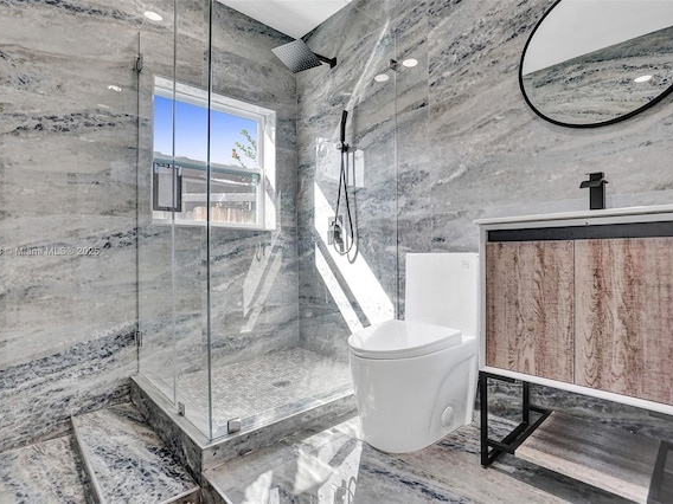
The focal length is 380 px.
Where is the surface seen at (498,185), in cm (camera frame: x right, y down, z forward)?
(80, -33, 189)

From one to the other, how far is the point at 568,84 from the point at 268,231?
1.74m

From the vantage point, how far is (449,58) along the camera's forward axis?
82.7 inches

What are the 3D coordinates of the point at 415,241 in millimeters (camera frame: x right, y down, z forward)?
(466, -60, 2247)

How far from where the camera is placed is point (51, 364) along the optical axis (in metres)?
2.00

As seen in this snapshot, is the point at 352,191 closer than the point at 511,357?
No

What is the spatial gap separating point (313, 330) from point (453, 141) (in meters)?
1.46

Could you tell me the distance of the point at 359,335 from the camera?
67.3 inches

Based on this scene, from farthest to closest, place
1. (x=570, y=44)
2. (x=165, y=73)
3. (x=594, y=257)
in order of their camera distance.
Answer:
(x=165, y=73) > (x=570, y=44) > (x=594, y=257)

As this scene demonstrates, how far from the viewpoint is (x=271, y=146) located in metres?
2.39

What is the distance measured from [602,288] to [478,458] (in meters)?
0.82

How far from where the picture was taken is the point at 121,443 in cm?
174

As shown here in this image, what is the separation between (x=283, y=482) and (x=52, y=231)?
1.79 meters

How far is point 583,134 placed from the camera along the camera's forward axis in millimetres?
1639

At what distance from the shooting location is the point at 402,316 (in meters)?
2.29

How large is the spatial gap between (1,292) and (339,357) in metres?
1.83

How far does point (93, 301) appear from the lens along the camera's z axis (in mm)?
2162

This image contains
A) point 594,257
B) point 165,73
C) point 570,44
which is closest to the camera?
point 594,257

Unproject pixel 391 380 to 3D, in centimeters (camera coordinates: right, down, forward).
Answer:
(22, 51, 150)

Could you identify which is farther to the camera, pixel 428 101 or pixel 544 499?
pixel 428 101

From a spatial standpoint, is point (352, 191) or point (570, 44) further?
point (352, 191)

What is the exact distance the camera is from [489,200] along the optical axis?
6.30 ft

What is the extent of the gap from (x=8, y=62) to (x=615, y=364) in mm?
2968
